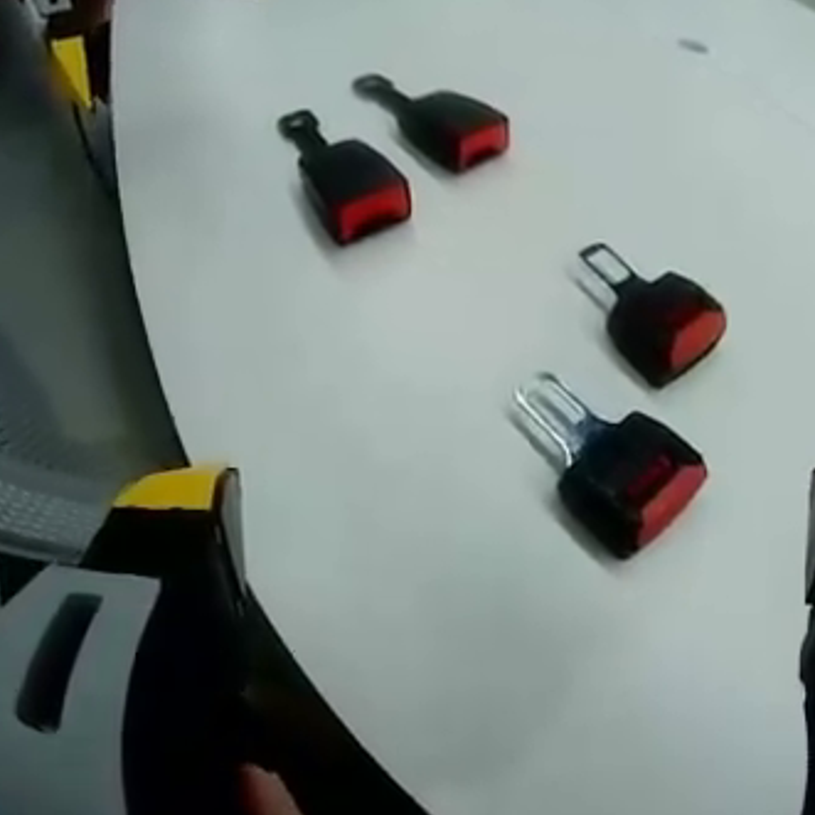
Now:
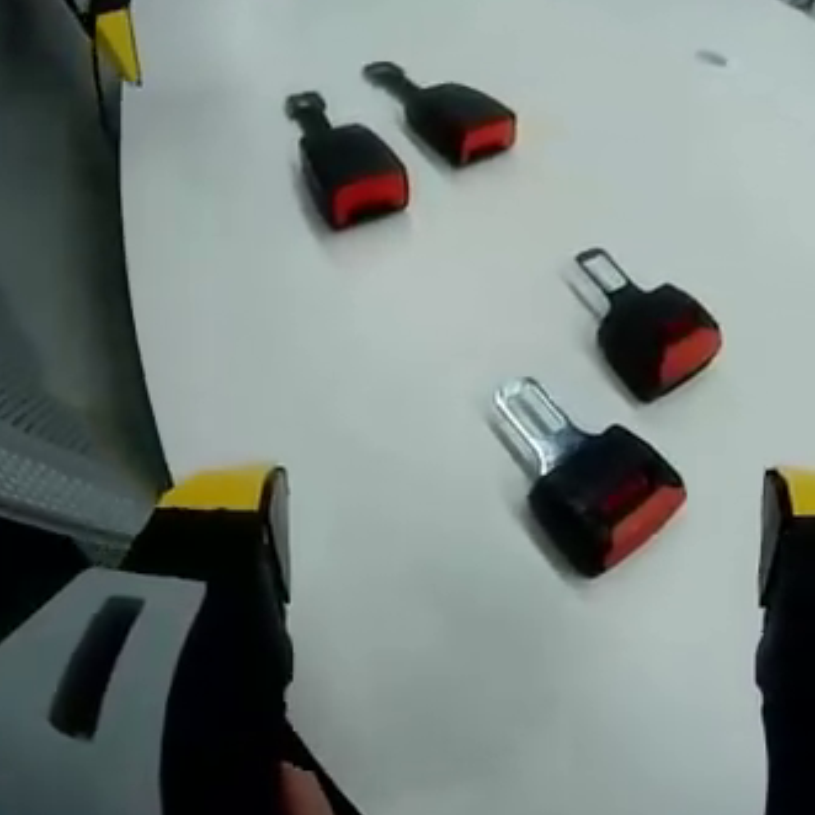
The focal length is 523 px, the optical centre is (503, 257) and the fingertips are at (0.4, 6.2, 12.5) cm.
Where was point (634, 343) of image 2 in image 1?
[643, 332]
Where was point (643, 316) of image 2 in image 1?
[650, 305]
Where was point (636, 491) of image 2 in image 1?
[660, 473]
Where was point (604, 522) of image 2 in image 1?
[633, 505]
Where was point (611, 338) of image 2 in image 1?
[620, 329]
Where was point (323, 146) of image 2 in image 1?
[322, 163]
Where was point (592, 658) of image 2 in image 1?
[631, 636]
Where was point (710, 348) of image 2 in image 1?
[716, 330]
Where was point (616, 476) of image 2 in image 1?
[640, 460]
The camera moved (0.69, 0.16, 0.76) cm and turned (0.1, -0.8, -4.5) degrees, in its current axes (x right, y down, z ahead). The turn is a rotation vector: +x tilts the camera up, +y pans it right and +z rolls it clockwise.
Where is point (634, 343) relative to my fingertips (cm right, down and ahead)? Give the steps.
Match in image 1: (643, 332)
Lens distortion: small
Corrected for the turn = (643, 332) rotated by (-0.1, 0.8, 4.5) degrees = (644, 344)
Shift in x = 644 - 634 = 10 px
Pixels from centre = 644 - 503 = 141 px
Depth = (focal length * move right - pixels from centre * move ahead) / shift = (523 * 0.69 - 141 * 0.76) / 10 = (360.87 - 107.16) / 10 = 253.71 / 10 = 25.4 cm
Right of the camera ≈ 6.5 cm
Down from the camera ≈ 4.3 cm
Offset = (right, down, depth) - fingertips = (6.5, 4.3, 25.4) - (0.4, 6.2, 12.5) = (6.1, -1.9, 12.9) cm
Between the fingers? no
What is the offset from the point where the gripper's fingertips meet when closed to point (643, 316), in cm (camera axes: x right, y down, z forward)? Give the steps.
Match in image 1: (650, 305)
Lens distortion: too large to triangulate
Depth ≈ 25.4 cm
Right of the camera ≈ 7.0 cm
Down from the camera ≈ 3.0 cm
Offset = (right, down, depth) - fingertips = (7.0, 3.0, 25.4) - (0.4, 6.2, 12.5) = (6.6, -3.2, 12.9) cm
Between the fingers? no
